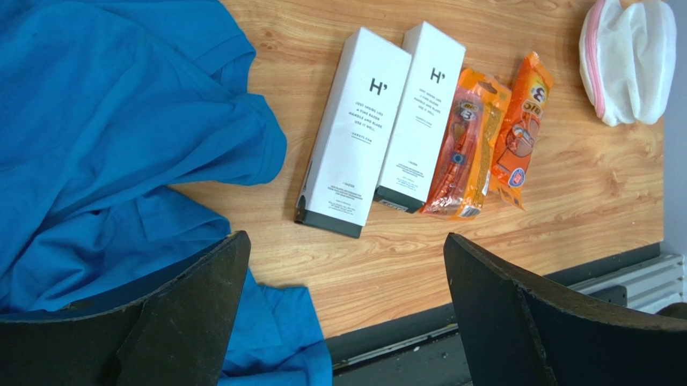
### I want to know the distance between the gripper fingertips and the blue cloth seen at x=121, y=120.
Roughly 0.180 metres

